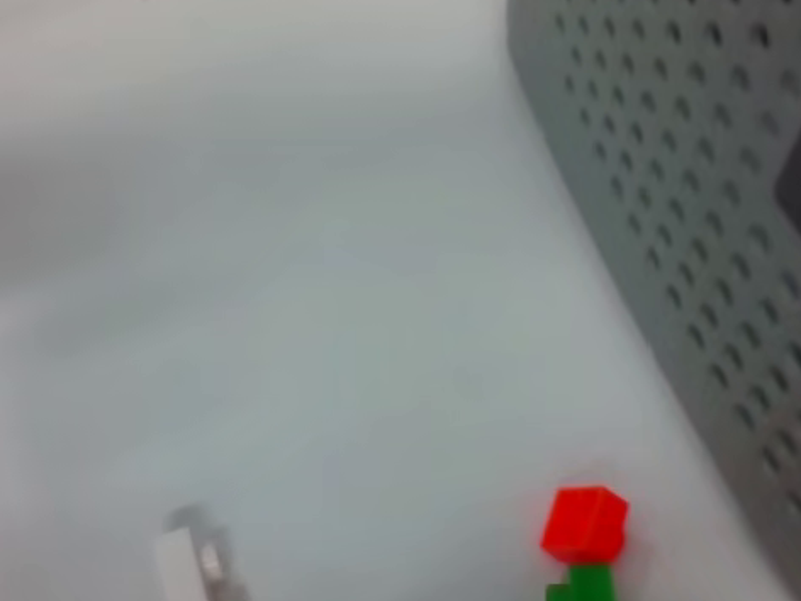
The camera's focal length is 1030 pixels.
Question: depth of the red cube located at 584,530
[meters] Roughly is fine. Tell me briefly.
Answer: The red cube located at 584,530 sits about 0.24 meters away.

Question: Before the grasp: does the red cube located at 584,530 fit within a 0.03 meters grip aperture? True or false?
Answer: True.

